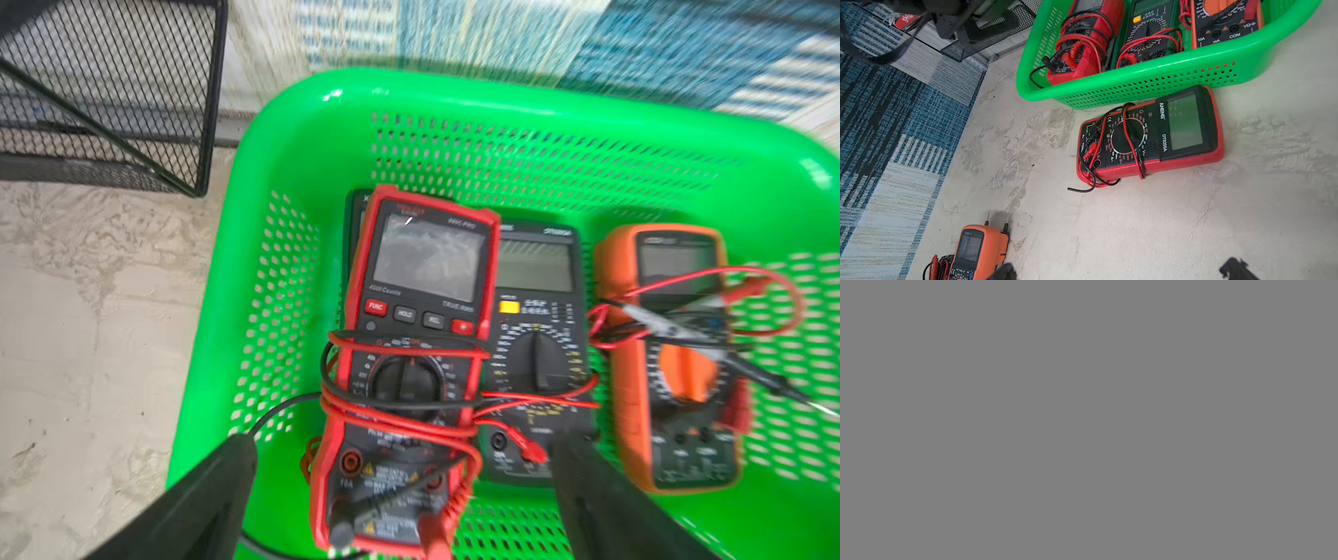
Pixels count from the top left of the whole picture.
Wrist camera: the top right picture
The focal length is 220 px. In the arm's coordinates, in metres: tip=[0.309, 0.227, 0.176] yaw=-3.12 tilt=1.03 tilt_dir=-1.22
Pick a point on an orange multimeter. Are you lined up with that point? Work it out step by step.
Orange multimeter: pixel (973, 253)
Where the gripper would land, going straight down: (1198, 277)
Gap right in the picture: about -0.329 m
Gap up in the picture: about 0.028 m
Picture right, in the arm's axes = (cos(yaw), sin(yaw)) = (cos(-3.12), sin(-3.12)) = (-1.000, -0.022)
Picture up, in the arm's axes = (-sin(yaw), cos(yaw)) = (0.022, -1.000)
Move = gap right * picture right + gap up * picture up = -0.329 * (-1.000, -0.022) + 0.028 * (0.022, -1.000) = (0.330, -0.021) m
Goal = tip + move = (0.309, 0.227) + (0.330, -0.021) = (0.639, 0.206) m
Length of the move = sqrt(0.330^2 + (-0.021)^2) = 0.331 m
Lined up (within 0.02 m)? 0.331 >= 0.02, so no
